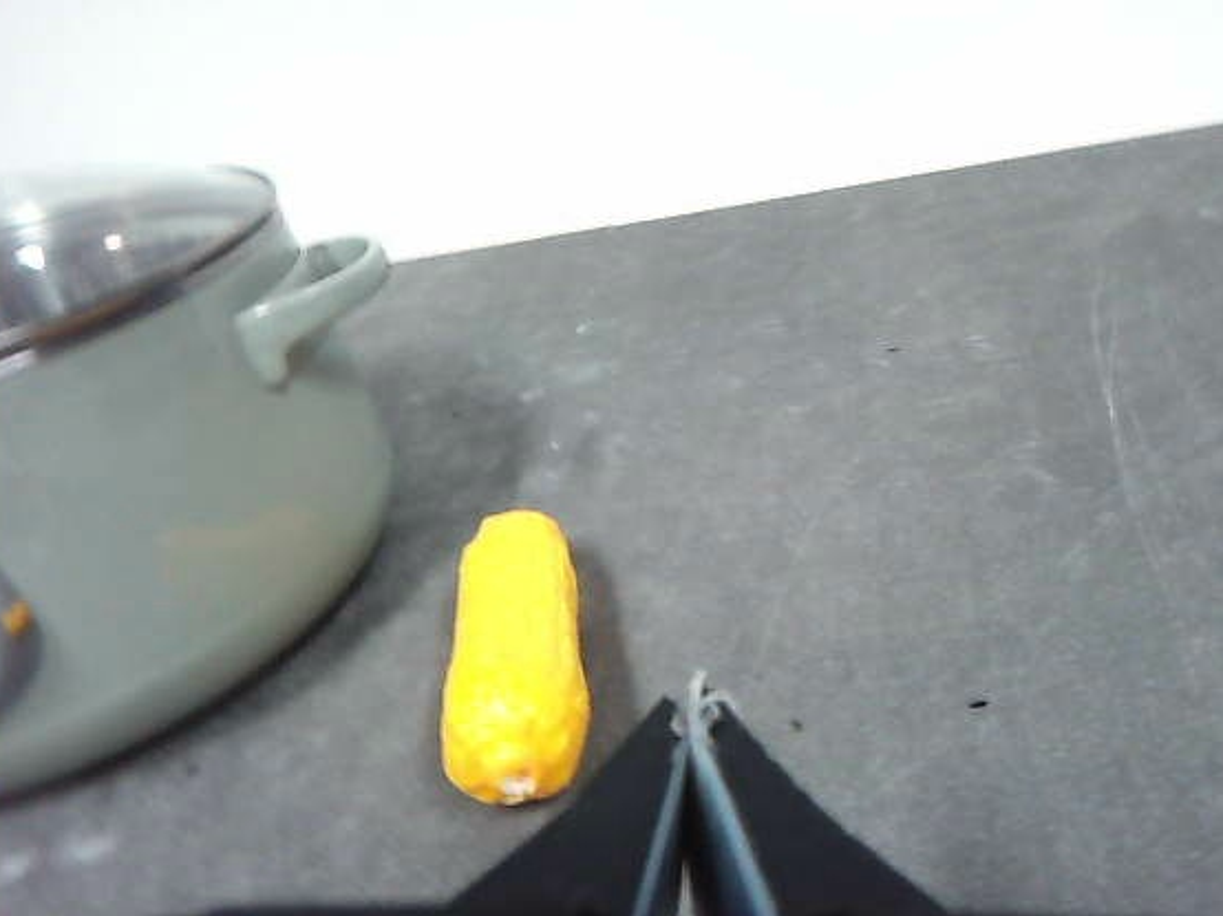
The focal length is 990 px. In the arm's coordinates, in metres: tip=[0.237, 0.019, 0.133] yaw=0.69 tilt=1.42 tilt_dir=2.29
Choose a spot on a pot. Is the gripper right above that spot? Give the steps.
Pot: at (184, 446)
Going straight down, the gripper lands: below the image
Error right in the image ≈ -0.158 m
Error up in the image ≈ 0.176 m
Image right, in the arm's axes = (cos(yaw), sin(yaw)) = (cos(0.69), sin(0.69)) = (0.771, 0.637)
Image up, in the arm's axes = (-sin(yaw), cos(yaw)) = (-0.637, 0.771)
Move = error right × image right + error up × image up = -0.158 × (0.771, 0.637) + 0.176 × (-0.637, 0.771) = (-0.234, 0.035) m
Target = tip + move = (0.237, 0.019) + (-0.234, 0.035) = (0.003, 0.054) m
Length of the move = √((-0.234)² + 0.035²) = 0.237 m
Lined up (within 0.02 m)? 0.237 ≥ 0.02, so no
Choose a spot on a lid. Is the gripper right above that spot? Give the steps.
Lid: at (80, 248)
Going straight down, the gripper lands: below the image
Error right in the image ≈ -0.248 m
Error up in the image ≈ 0.308 m
Image right, in the arm's axes = (cos(yaw), sin(yaw)) = (cos(0.69), sin(0.69)) = (0.771, 0.637)
Image up, in the arm's axes = (-sin(yaw), cos(yaw)) = (-0.637, 0.771)
Move = error right × image right + error up × image up = -0.248 × (0.771, 0.637) + 0.308 × (-0.637, 0.771) = (-0.387, 0.079) m
Target = tip + move = (0.237, 0.019) + (-0.387, 0.079) = (-0.150, 0.098) m
Length of the move = √((-0.387)² + 0.079²) = 0.395 m
Lined up (within 0.02 m)? 0.395 ≥ 0.02, so no
